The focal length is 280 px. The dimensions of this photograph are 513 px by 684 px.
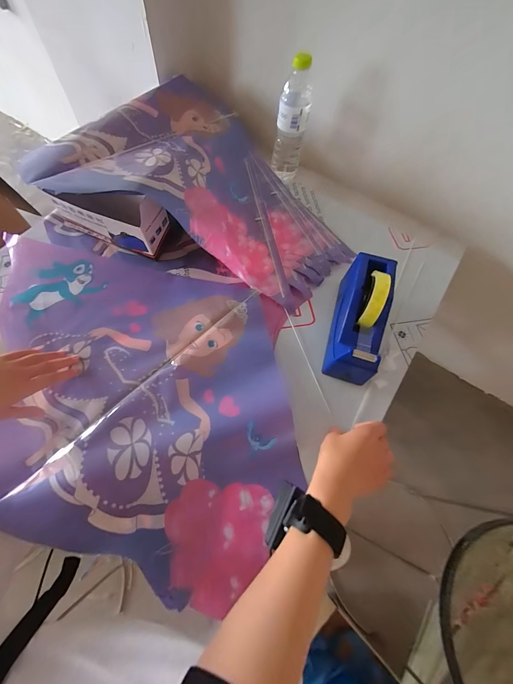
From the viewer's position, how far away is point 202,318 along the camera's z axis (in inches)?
19.78

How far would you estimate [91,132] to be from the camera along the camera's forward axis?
1.533 ft

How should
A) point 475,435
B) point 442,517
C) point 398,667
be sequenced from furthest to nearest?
point 475,435 > point 442,517 > point 398,667

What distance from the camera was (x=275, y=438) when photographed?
42.9cm

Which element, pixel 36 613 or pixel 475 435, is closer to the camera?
pixel 36 613

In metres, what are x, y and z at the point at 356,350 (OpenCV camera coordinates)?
(0.138, 0.008, 0.406)

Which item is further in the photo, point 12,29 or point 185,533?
point 12,29

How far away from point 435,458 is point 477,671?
578mm

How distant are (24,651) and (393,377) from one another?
61.1cm

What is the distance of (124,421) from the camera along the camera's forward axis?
421mm

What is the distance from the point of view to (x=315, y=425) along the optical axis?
45.3 centimetres

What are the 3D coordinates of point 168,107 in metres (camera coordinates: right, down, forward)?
(-0.193, -0.512, 0.555)

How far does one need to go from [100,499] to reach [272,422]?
0.260 meters

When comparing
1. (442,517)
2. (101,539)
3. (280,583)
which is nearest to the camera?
(280,583)

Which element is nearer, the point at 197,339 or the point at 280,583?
the point at 280,583

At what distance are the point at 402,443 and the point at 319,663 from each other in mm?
546

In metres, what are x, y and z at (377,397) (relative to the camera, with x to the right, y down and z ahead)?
(0.189, 0.084, 0.469)

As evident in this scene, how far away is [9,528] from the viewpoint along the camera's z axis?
1.203 ft

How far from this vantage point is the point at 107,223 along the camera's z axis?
475 mm

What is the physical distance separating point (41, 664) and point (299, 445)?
0.403 metres

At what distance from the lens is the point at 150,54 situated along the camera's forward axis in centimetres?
92.2

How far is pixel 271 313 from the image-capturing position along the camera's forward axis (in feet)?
1.717

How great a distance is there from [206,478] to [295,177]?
663 millimetres
